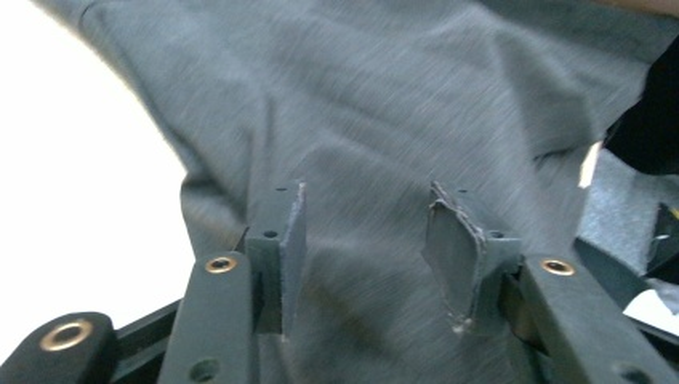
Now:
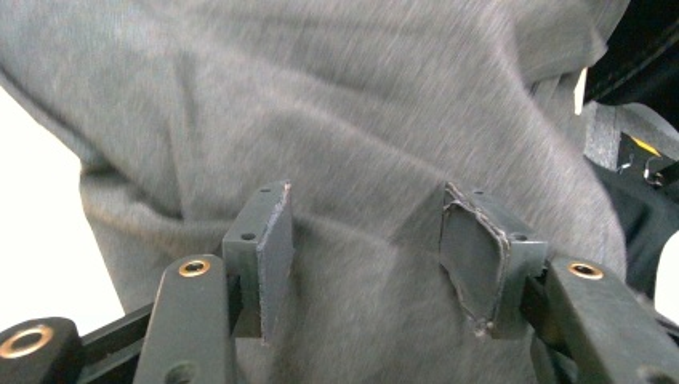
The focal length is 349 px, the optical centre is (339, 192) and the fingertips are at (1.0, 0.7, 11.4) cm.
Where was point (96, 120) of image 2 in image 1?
[207, 142]
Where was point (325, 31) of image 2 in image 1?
[373, 83]
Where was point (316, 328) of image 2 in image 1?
[331, 328]
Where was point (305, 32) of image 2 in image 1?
[355, 81]
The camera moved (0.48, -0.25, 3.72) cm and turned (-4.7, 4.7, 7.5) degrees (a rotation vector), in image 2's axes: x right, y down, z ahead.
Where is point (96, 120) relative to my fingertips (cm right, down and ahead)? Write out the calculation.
Match in image 1: (207, 142)
Lens distortion: small
Without the rotation = (207, 142) rotated by (4.7, -4.7, -7.5) degrees = (163, 131)
Disparity in x = 163 - 96 = 67 px
Pixels from centre = 163 - 339 = -176 px
Depth = (focal length * move right - pixels from centre * move ahead) / disparity = (349 * 0.48 - (-176) * 3.72) / 67 = (167.52 - (-654.72)) / 67 = 822.24 / 67 = 12.3 cm
Right of the camera = (x - centre x) * depth / focal length = (96 - 339) * 12.3 / 349 = -8.6 cm
Down from the camera = (y - centre y) * depth / focal length = (120 - 192) * 12.3 / 349 = -2.5 cm
Offset = (right, down, depth) - fingertips = (-8.6, -2.5, 12.3) - (1.0, 0.7, 11.4) = (-9.6, -3.2, 0.9) cm
Between the fingers? no
